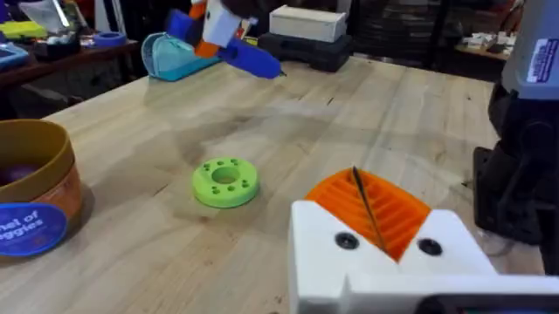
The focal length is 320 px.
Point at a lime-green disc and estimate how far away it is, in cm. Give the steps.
Pixel: (224, 182)
Endpoints: (192, 182), (258, 182)
Size in the image = 258 − 192 = 66 px
Real size ≈ 8.4 cm
Distance = focal length × real size / size in the image = 320 × 8.4 / 66 = 40.7 cm
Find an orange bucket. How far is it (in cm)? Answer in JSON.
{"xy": [31, 197], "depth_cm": 29.7}
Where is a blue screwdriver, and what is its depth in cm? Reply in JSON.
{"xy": [249, 56], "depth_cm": 48.5}
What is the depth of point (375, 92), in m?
0.72
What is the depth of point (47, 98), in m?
2.24
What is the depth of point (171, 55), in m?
0.71
